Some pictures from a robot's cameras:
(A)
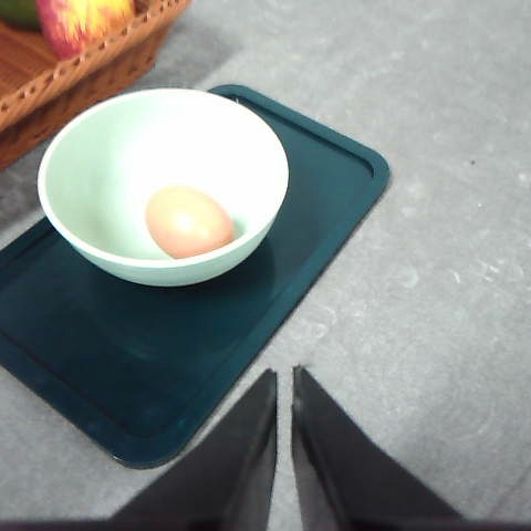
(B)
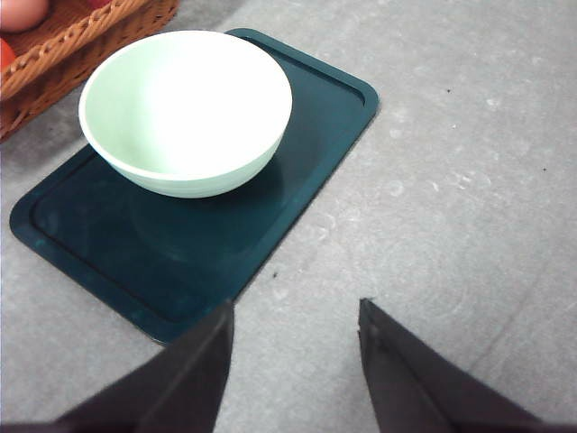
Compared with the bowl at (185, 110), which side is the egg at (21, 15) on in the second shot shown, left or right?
left
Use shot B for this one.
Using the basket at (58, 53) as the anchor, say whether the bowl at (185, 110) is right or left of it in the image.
right
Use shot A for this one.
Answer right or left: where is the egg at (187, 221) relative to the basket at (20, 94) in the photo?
right
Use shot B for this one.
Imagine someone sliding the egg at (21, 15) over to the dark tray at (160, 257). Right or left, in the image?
right
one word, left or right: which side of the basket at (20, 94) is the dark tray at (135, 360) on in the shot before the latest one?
right
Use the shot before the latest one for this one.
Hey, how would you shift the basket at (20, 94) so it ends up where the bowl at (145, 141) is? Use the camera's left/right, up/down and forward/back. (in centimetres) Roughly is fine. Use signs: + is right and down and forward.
7, 2, 2
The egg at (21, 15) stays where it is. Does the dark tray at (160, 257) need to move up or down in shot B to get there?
up
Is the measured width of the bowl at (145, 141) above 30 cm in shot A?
No
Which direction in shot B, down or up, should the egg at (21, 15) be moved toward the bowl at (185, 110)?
down
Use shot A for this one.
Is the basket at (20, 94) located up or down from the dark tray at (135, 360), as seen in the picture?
up
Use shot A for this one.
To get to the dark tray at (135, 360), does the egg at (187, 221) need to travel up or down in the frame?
down
